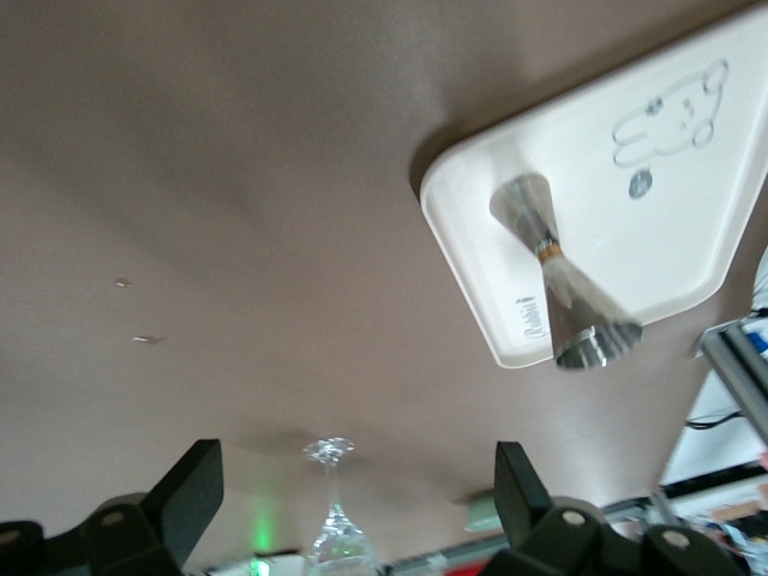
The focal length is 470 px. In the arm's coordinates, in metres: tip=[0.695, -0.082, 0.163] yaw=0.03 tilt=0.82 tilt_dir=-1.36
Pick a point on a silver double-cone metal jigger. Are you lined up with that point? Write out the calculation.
Silver double-cone metal jigger: pixel (593, 333)
Spot straight below the gripper: (309, 183)
Error right in the picture ~ 0.124 m
Error up in the picture ~ -0.025 m
Picture right, in the arm's axes = (cos(yaw), sin(yaw)) = (cos(0.03), sin(0.03)) = (1.000, 0.030)
Picture up, in the arm's axes = (-sin(yaw), cos(yaw)) = (-0.030, 1.000)
Move = error right * picture right + error up * picture up = 0.124 * (1.000, 0.030) + (-0.025) * (-0.030, 1.000) = (0.125, -0.021) m
Target = tip + move = (0.695, -0.082) + (0.125, -0.021) = (0.820, -0.103) m
Distance to move = sqrt(0.125**2 + (-0.021)**2) = 0.127 m
Lined up (within 0.02 m)? 0.127 >= 0.02, so no
